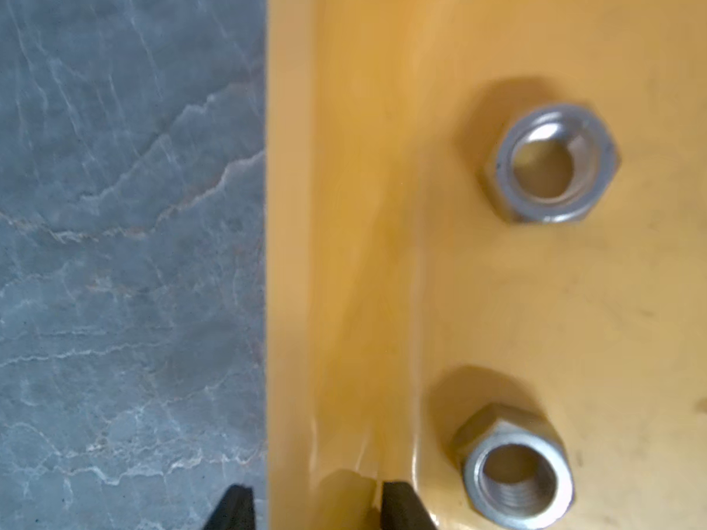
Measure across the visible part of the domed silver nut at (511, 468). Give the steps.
True size ≈ 2.5 cm
Opposite edges: (464, 481), (565, 454)
Size in the image = sqrt((565 - 464)^2 + (481 - 454)^2) = 105 px
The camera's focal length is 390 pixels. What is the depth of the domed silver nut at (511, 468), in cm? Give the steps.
Depth = focal length * true size / size in the image = 390 * 2.5 / 105 = 9.3 cm
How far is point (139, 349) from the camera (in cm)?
13.3
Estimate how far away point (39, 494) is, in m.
0.151
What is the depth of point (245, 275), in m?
0.120
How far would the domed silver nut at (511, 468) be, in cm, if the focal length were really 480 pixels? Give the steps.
Depth = focal length * true size / size in the image = 480 * 2.5 / 105 = 11.4 cm
